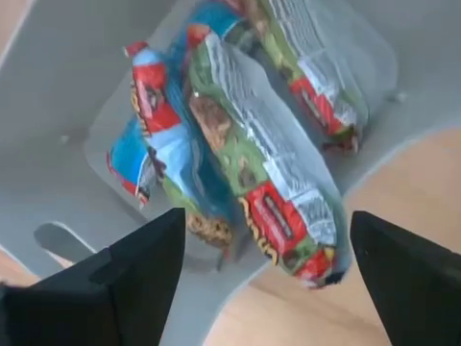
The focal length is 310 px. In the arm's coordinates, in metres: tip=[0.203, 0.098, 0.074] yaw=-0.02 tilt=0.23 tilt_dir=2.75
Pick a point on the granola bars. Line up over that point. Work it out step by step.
Granola bars: at (260, 183)
Going straight down, the gripper lands at: (274, 212)
Offset right in the picture: about -0.006 m
Offset up in the picture: about 0.010 m
Picture right, in the arm's axes = (cos(yaw), sin(yaw)) = (cos(-0.02), sin(-0.02)) = (1.000, -0.020)
Picture up, in the arm's axes = (-sin(yaw), cos(yaw)) = (0.020, 1.000)
Move = offset right * picture right + offset up * picture up = -0.006 * (1.000, -0.020) + 0.010 * (0.020, 1.000) = (-0.006, 0.010) m
Target = tip + move = (0.203, 0.098) + (-0.006, 0.010) = (0.197, 0.108) m
Length of the move = sqrt((-0.006)^2 + 0.010^2) = 0.012 m
Lined up before the move (within 0.02 m)? 0.012 < 0.02, so yes
